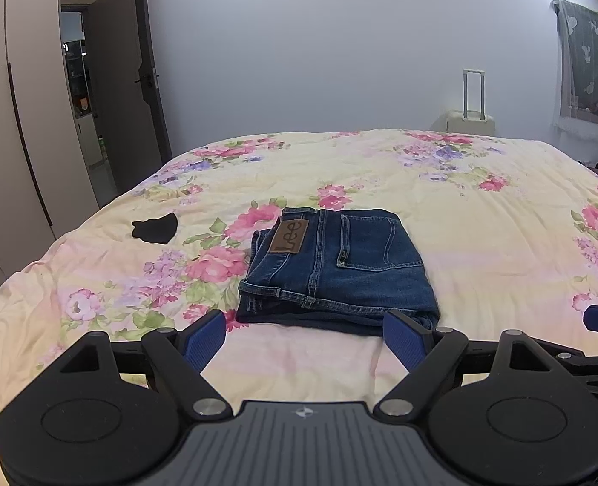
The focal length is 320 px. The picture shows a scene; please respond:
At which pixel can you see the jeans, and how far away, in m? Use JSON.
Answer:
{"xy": [336, 269], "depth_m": 0.428}

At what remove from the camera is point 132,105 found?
2.223 meters

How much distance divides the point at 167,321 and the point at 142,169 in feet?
8.333

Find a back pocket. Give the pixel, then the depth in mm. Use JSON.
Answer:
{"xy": [376, 240], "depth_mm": 498}

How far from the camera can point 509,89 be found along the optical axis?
178.3 cm

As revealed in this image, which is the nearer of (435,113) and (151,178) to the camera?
(151,178)

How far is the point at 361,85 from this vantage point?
2049mm

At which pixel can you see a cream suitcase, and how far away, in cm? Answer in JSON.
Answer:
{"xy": [470, 121], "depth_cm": 181.4}

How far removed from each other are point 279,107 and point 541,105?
6.890 feet

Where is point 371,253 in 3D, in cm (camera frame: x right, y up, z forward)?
(10.8, -1.5, 47.0)

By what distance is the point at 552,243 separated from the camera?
46.1 cm

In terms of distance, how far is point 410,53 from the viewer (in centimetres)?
185.1

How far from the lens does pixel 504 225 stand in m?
0.541

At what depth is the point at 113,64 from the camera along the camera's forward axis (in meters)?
2.066

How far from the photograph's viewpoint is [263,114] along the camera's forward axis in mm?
2299

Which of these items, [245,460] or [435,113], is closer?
[245,460]

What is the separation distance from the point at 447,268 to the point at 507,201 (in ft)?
1.036

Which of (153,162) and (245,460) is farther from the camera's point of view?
(153,162)

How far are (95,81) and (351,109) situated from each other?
7.638 ft

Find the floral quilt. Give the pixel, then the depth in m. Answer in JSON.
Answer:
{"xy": [493, 226], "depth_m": 0.541}

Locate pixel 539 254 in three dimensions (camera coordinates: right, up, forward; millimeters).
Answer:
(423, -22, 443)
